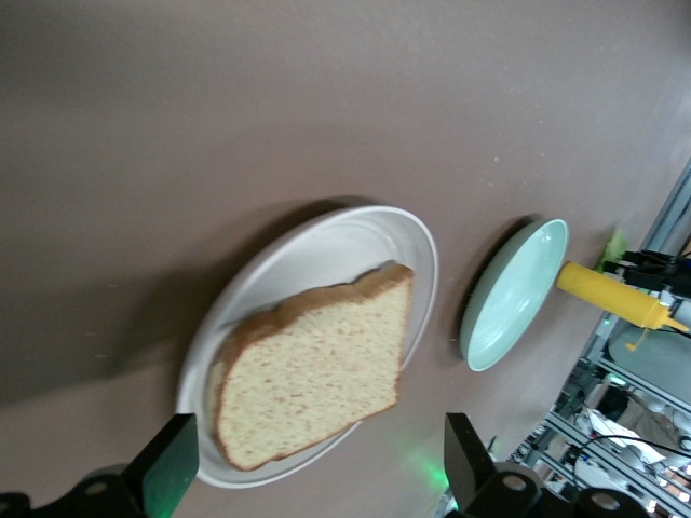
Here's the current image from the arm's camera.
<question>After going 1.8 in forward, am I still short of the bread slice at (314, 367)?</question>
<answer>Yes.</answer>
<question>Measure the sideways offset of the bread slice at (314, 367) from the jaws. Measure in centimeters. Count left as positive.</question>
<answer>1.1</answer>
